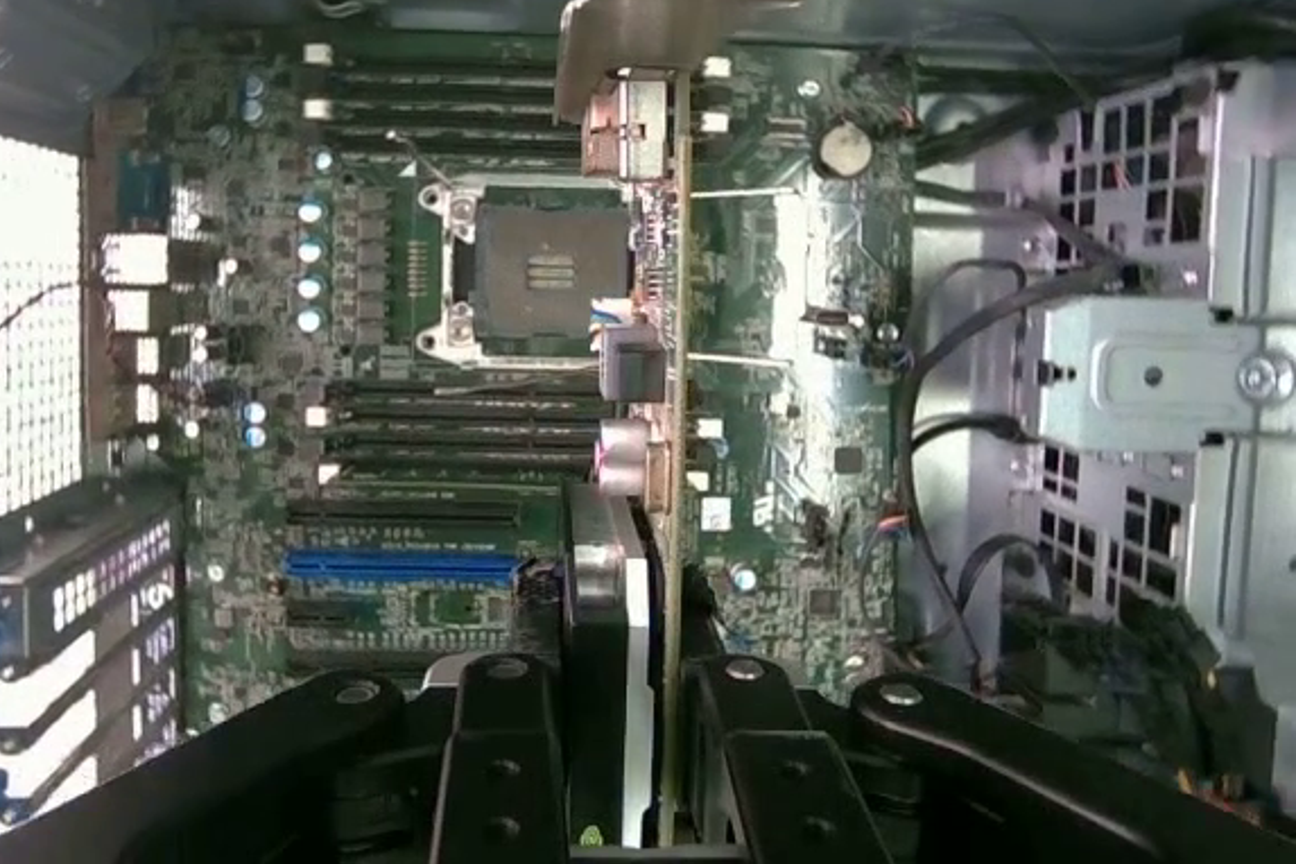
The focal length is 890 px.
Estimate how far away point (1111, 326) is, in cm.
27.5
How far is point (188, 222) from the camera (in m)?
0.337
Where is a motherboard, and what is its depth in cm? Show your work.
Location: (415, 261)
Edges: (120, 376), (898, 369)
Span in pixels = √((898 - 120)² + (376 - 369)²) = 778 px
Real span ≈ 29.8 cm
Depth = focal length × real span / span in pixels = 890 × 29.8 / 778 = 34.1 cm
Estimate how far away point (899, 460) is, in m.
0.355
